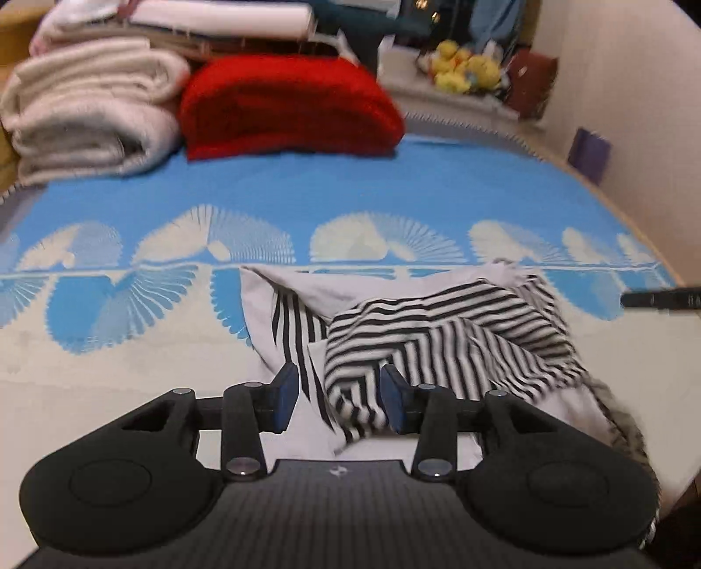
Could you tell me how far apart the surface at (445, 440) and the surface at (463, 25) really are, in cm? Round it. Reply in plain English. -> Between the surface at (445, 440) and the surface at (463, 25), the distance is 223 cm.
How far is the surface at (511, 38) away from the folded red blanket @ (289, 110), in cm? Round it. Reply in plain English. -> The segment joining the surface at (511, 38) and the folded red blanket @ (289, 110) has a length of 167 cm.
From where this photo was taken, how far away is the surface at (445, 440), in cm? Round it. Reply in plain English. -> The distance between the lens and the surface at (445, 440) is 7 cm.
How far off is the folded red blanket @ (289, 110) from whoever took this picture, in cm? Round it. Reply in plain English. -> Relative to the camera, the folded red blanket @ (289, 110) sits at a depth of 65 cm.
